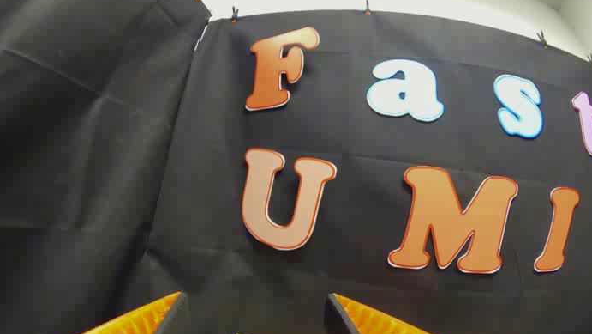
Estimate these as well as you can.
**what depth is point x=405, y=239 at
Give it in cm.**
~67.0 centimeters

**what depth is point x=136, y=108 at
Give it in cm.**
~73.4 centimeters

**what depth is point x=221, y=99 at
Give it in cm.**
~86.3 centimeters

